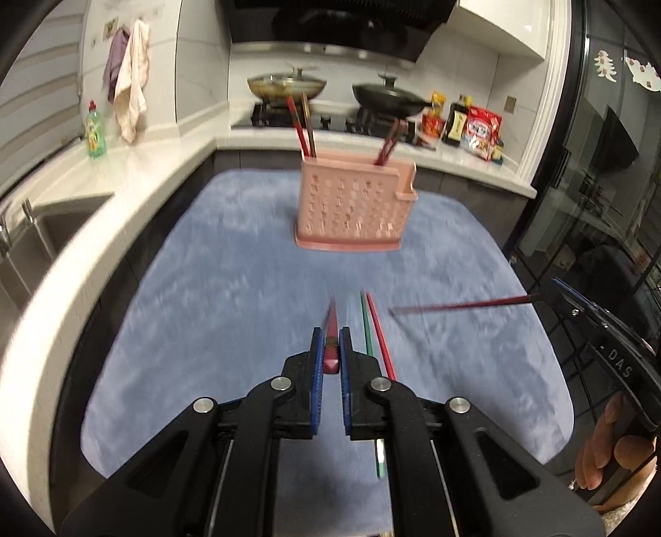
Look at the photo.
Can you tell how far the point at (517, 373) is from the camera? No need to be exact. Write numbers in words.
Eleven inches.
Can you tell how far the point at (420, 199) is from the camera? No need to be exact. Write numbers in words.
Twenty-five inches.
Can you tell how far the point at (273, 193) is from the camera? No need to be exact. Write numbers in words.
Twenty-one inches.
Can you tell how far the point at (440, 393) is from the camera? No need to be exact. Write numbers in words.
Ten inches.
Can you tell how far the point at (363, 479) is from the camera? No need to be exact. Write numbers in words.
Seven inches.
